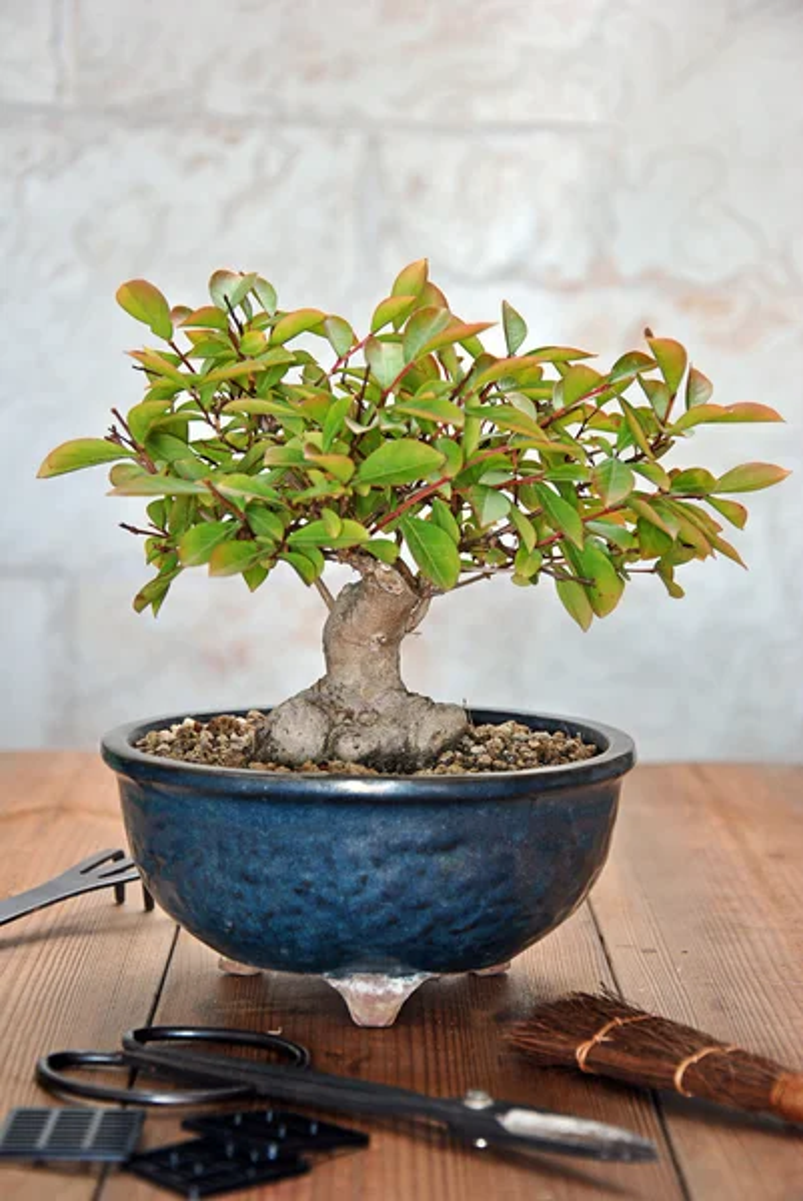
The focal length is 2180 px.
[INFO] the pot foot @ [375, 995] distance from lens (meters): 0.687
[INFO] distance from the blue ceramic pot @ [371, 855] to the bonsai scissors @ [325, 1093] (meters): 0.083
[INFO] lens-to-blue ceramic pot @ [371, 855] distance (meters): 0.656
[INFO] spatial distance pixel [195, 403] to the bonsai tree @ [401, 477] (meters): 0.097
